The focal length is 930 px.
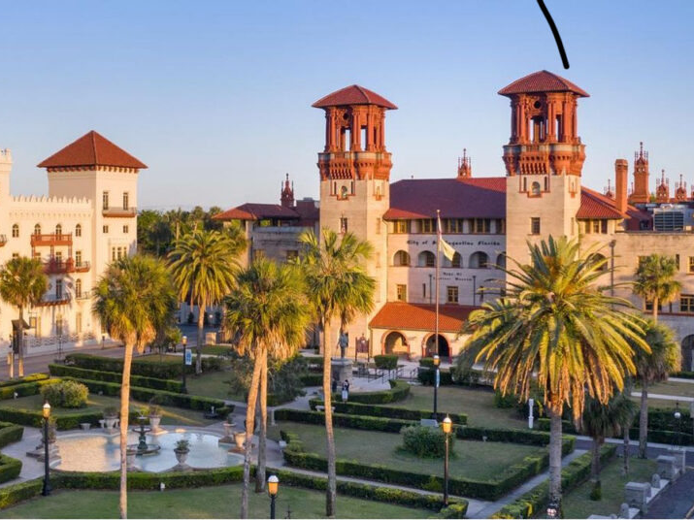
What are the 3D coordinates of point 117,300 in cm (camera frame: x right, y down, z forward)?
(-923, 162, 3732)

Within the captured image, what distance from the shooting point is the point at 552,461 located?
33082 millimetres

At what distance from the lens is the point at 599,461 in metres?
42.2

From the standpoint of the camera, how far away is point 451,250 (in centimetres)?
6427

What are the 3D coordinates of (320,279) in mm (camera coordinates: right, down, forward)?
(-1094, 831, 38685)

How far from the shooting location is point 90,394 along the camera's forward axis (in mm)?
62267

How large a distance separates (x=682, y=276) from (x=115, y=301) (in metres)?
47.6

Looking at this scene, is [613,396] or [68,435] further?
[68,435]

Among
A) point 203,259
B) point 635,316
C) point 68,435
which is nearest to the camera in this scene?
point 635,316

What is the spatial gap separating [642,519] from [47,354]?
189 ft

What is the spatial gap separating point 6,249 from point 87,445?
36.1m

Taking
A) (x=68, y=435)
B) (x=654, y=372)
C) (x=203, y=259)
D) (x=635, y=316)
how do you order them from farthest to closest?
(x=203, y=259)
(x=68, y=435)
(x=654, y=372)
(x=635, y=316)

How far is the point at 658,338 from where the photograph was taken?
1670 inches

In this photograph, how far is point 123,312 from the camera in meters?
37.2

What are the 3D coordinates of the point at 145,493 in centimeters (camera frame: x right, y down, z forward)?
(-848, 980, 3888)

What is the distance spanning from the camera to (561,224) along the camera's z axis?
72.1 m

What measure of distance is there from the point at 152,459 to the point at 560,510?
20594 millimetres

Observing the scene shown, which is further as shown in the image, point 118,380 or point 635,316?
point 118,380

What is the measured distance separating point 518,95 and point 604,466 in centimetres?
3710

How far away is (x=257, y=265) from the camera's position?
119ft

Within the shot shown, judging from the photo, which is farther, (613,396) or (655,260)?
(655,260)

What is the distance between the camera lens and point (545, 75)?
242 feet

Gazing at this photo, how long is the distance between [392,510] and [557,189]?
135ft
